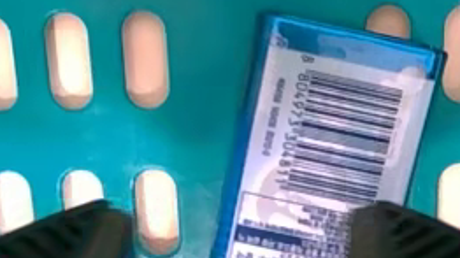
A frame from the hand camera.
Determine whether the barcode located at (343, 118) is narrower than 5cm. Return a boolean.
True

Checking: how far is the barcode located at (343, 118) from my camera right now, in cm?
About 14.5cm from the camera.

